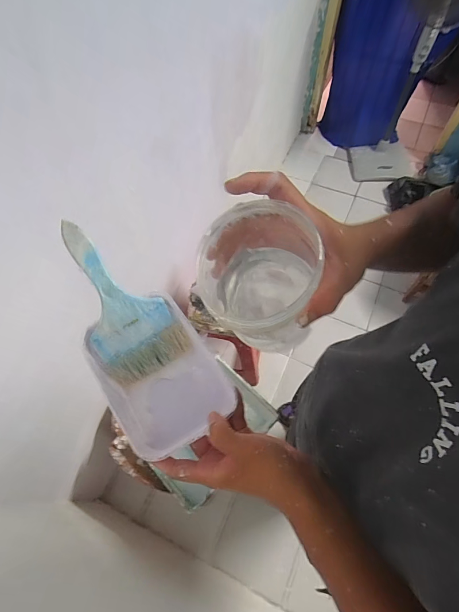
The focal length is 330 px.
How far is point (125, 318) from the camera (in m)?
0.363
